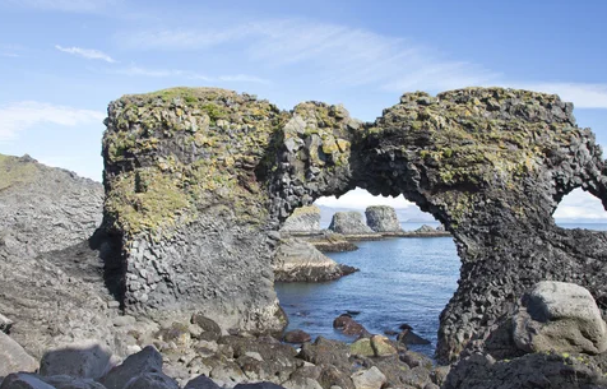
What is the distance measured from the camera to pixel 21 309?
14583 millimetres

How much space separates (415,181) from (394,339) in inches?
289

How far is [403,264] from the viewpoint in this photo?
205 feet

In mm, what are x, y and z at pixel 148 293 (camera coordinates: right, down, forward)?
(-5936, 3819, 21620)

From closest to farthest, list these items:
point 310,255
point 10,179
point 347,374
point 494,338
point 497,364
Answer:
point 497,364, point 494,338, point 347,374, point 10,179, point 310,255

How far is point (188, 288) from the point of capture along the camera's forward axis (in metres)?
22.1

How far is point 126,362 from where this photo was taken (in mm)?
9334

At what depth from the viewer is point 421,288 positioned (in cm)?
4134

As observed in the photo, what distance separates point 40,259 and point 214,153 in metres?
7.58

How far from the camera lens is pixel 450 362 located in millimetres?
18618

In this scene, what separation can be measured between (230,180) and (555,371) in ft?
57.3

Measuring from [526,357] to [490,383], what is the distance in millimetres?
582

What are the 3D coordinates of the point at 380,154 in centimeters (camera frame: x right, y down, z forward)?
(297, -152, 2139)

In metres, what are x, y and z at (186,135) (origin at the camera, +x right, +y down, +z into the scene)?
(-4.67, -2.35, 22.64)

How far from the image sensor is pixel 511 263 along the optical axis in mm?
18676

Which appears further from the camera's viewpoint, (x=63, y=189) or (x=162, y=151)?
(x=63, y=189)

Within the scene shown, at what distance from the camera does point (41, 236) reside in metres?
34.8

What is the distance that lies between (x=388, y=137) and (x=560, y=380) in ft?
49.8

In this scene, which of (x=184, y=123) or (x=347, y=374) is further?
(x=184, y=123)

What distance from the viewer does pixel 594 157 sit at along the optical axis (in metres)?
20.8

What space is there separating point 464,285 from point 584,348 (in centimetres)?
1194

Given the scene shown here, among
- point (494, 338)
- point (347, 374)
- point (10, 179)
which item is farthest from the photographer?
point (10, 179)

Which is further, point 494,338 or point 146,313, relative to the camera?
point 146,313
